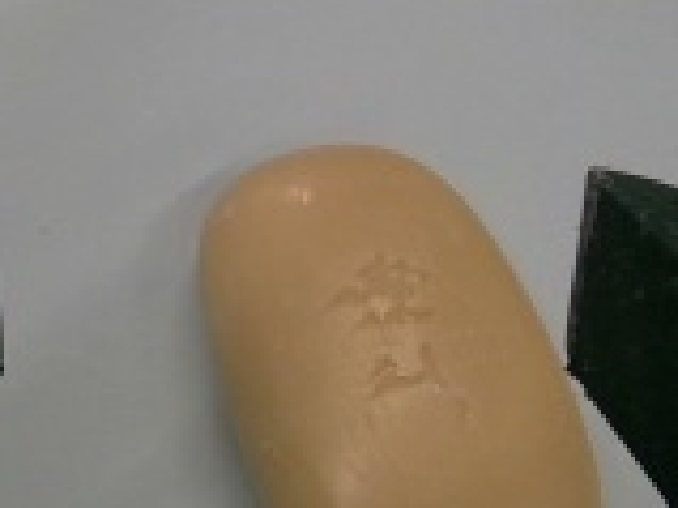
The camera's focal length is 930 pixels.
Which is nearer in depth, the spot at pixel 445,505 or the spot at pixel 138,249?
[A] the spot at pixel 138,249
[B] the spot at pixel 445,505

B

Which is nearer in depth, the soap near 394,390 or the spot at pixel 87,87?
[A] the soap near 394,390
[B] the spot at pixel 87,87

A

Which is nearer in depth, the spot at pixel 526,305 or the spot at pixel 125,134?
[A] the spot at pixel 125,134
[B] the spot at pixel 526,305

B

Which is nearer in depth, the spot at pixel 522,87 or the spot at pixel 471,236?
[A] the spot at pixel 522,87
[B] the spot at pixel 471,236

B

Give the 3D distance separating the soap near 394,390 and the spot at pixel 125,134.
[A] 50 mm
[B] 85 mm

B

